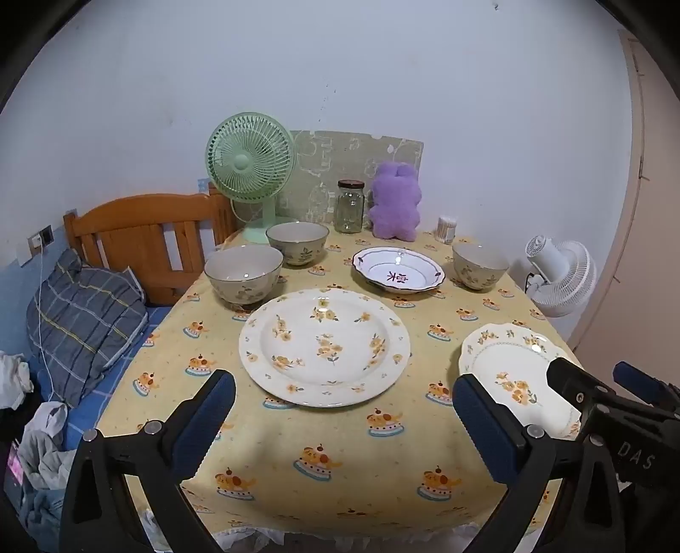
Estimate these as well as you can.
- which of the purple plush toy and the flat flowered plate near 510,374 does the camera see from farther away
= purple plush toy
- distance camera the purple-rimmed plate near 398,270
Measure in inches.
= 20.6
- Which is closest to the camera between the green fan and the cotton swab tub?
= green fan
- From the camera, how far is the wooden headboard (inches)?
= 29.3
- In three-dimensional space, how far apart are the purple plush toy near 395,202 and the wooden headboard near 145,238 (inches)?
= 34.4
